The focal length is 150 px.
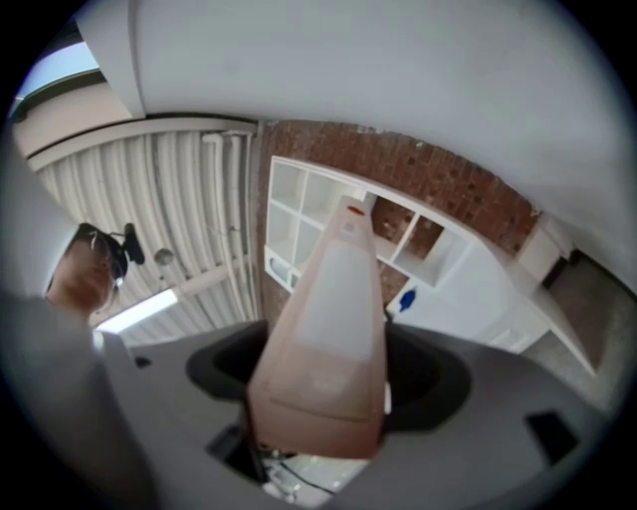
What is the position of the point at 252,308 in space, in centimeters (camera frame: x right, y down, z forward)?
(-130.4, 106.4, 257.3)

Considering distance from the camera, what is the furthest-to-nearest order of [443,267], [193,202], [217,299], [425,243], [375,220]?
[217,299]
[193,202]
[375,220]
[425,243]
[443,267]

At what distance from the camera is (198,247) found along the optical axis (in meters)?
1.680

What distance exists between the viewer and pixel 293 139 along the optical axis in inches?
41.37

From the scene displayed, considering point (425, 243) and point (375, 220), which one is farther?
point (375, 220)

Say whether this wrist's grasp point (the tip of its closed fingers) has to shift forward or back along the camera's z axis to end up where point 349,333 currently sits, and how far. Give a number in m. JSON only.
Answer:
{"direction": "back", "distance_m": 0.033}

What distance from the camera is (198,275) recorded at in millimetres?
1782

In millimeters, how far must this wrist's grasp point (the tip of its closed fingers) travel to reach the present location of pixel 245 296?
2694

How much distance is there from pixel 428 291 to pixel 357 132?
40.79 inches

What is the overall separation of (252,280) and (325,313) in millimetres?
2425

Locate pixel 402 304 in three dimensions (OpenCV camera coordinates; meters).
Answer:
(0.527, 0.344, 0.881)

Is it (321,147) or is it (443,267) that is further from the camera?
(321,147)

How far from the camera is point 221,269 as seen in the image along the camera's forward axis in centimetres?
199.6

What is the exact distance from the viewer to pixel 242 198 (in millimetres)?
1542

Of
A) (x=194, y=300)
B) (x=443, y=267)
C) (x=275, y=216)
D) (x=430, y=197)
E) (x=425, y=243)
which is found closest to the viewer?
(x=443, y=267)

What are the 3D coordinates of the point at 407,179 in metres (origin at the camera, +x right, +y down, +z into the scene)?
(0.477, -0.400, 0.722)

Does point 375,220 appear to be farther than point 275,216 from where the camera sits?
No

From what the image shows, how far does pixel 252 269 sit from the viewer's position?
83.23 inches

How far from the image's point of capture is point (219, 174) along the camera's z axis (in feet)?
3.589

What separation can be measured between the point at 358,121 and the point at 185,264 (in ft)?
7.896

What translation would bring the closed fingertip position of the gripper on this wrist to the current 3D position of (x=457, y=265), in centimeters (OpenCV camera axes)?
(54.1, 0.1, 36.5)

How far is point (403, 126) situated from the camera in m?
0.493

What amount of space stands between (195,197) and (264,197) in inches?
31.49

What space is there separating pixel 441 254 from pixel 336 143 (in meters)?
0.932

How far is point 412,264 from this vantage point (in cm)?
68.2

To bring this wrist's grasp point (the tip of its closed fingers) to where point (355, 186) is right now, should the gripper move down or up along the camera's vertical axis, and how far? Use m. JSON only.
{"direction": "up", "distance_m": 0.337}

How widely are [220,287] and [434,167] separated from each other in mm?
3027
